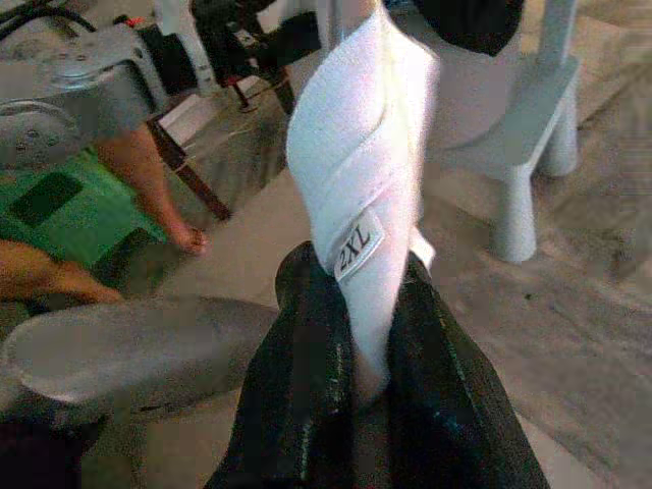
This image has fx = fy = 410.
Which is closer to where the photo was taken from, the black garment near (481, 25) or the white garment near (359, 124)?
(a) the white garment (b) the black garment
(a) the white garment

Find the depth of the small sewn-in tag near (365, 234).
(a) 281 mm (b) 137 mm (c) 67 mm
(c) 67 mm

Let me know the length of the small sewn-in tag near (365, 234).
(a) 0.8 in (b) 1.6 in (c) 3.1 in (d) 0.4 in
(d) 0.4 in

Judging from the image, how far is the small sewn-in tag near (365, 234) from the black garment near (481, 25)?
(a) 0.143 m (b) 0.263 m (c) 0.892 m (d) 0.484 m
(d) 0.484 m

